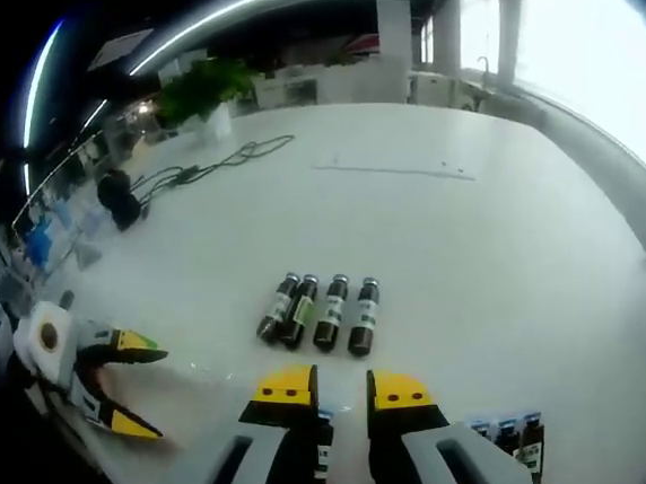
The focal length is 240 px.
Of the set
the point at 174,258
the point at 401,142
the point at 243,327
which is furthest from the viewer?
the point at 401,142

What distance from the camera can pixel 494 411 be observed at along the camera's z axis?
110mm

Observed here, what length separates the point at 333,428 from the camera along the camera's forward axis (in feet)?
0.433

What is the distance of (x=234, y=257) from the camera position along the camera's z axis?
0.279m

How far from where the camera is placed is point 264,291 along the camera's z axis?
0.771 feet

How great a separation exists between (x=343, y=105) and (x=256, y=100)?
13.193 feet

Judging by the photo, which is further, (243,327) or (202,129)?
(202,129)

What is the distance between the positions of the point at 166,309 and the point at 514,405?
36.3 centimetres

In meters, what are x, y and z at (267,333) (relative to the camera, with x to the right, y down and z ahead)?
(-0.048, 0.075, 0.184)

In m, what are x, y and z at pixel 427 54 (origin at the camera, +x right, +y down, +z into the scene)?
(1.825, -3.623, 3.159)

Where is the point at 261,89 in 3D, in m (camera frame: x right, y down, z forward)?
(-1.249, -2.895, 3.776)

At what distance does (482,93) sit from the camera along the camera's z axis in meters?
1.017

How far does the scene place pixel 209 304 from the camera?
9.19 inches

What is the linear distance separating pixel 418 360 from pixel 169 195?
0.574 m

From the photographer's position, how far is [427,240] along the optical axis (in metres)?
0.251

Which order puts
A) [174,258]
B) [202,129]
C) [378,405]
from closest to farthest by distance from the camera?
[378,405] < [174,258] < [202,129]

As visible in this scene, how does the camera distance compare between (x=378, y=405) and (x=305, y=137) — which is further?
(x=305, y=137)

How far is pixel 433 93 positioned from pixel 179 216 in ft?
8.495

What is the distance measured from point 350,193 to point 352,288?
166mm

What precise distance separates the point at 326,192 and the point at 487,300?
0.262 metres

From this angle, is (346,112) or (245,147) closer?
(245,147)

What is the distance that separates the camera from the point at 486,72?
1475 millimetres

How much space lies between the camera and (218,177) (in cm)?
47.3
